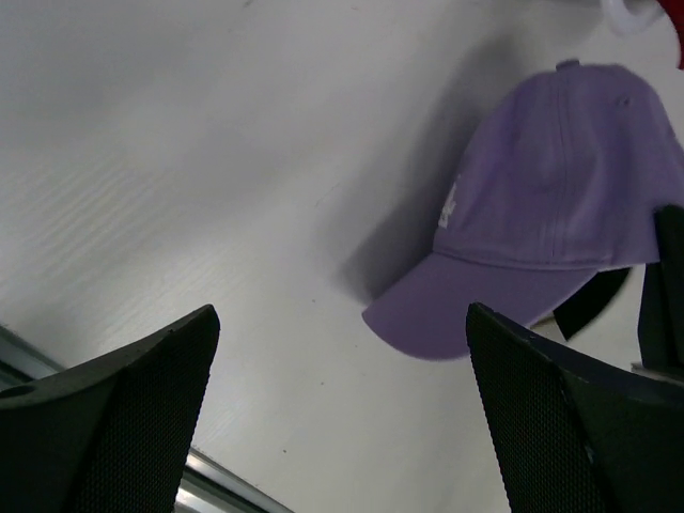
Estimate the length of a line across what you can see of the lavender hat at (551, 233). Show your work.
Real span ≈ 11.3 cm
Edges: (457, 175), (609, 269)
Span in pixels = sqrt((609 - 457)^2 + (269 - 175)^2) = 179 px
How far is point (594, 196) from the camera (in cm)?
22.5
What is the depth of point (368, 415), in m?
0.393
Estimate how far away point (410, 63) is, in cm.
29.5
